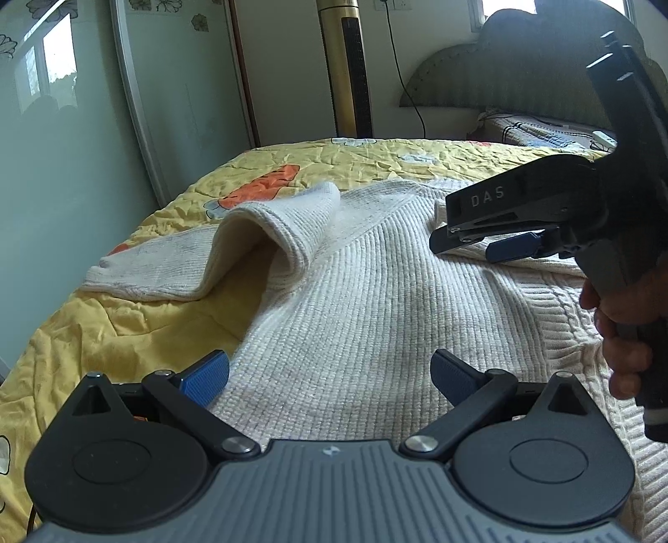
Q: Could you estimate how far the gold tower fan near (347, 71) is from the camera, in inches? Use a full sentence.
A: In camera coordinates, the gold tower fan near (347, 71) has a depth of 34in.
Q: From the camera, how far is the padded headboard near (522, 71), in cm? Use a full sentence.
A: The z-distance from the camera to the padded headboard near (522, 71) is 104cm.
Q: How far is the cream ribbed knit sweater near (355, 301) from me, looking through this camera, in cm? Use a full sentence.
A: Relative to the camera, the cream ribbed knit sweater near (355, 301) sits at a depth of 23cm.
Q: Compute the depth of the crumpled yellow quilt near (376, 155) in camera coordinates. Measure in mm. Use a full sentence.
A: The crumpled yellow quilt near (376, 155) sits 581mm from the camera.
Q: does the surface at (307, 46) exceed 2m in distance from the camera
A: No
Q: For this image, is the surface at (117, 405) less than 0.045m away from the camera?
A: No
